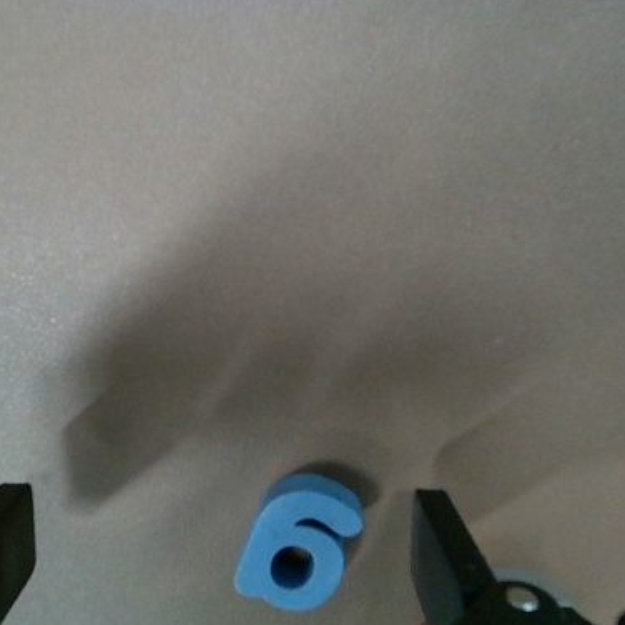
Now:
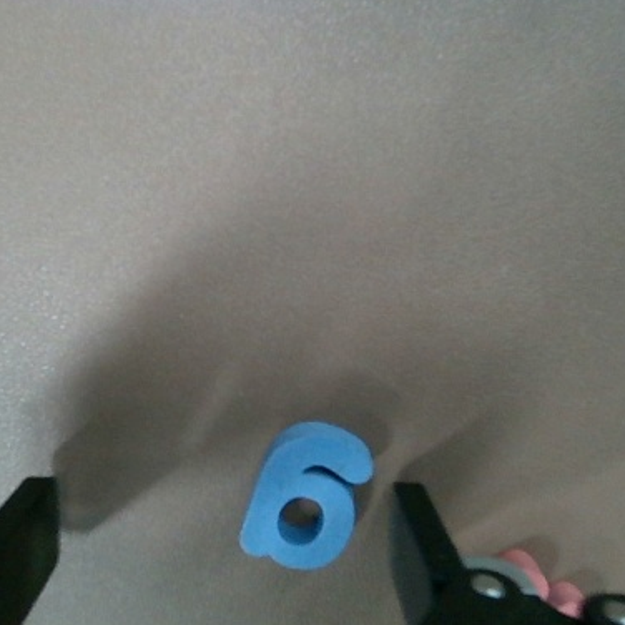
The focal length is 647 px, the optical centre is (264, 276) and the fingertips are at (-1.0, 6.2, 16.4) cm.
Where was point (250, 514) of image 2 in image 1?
[245, 558]
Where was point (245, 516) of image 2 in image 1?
[241, 557]
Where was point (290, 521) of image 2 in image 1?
[283, 564]
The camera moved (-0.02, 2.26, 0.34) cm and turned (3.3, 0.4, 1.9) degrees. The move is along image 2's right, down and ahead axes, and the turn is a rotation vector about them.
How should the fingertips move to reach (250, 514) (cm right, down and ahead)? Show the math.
Match in image 1: (245, 558)
Lens distortion: small
With the camera's turn undone = (245, 558) rotated by (-3.3, -0.4, -1.9) degrees = (250, 604)
Parallax in y = 604 − 514 = 90 px
Pixels from centre = 604 − 276 = 328 px
Depth = (focal length × move down − pixels from centre × move ahead) ÷ parallax = (647 × 2.26 − 328 × 0.34) ÷ 90 = (1462.22 − 111.52) ÷ 90 = 1350.7 ÷ 90 = 15.0 cm
Right of the camera = (x − centre x) × depth ÷ focal length = (250 − 264) × 15.0 ÷ 647 = -0.3 cm
Down from the camera = (y − centre y) × depth ÷ focal length = (514 − 276) × 15.0 ÷ 647 = 5.5 cm
From the fingertips = (right, down, depth) − fingertips = (-0.3, 5.5, 15.0) − (-1.0, 6.2, 16.4) = (0.7, -0.7, -1.4) cm
Is that point where the fingertips would close? yes
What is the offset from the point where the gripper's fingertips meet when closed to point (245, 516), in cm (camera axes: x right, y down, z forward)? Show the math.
Match in image 1: (241, 557)
Lens distortion: small
With the camera's turn undone = (241, 557) rotated by (-3.3, -0.4, -1.9) degrees = (246, 603)
Parallax in y = 603 − 516 = 87 px
Pixels from centre = 603 − 276 = 327 px
Depth = (focal length × move down − pixels from centre × move ahead) ÷ parallax = (647 × 2.26 − 327 × 0.34) ÷ 87 = (1462.22 − 111.18) ÷ 87 = 1351.04 ÷ 87 = 15.5 cm
Right of the camera = (x − centre x) × depth ÷ focal length = (245 − 264) × 15.5 ÷ 647 = -0.5 cm
Down from the camera = (y − centre y) × depth ÷ focal length = (516 − 276) × 15.5 ÷ 647 = 5.7 cm
From the fingertips = (right, down, depth) − fingertips = (-0.5, 5.7, 15.5) − (-1.0, 6.2, 16.4) = (0.5, -0.5, -0.9) cm
Is that point where the fingertips would close? yes
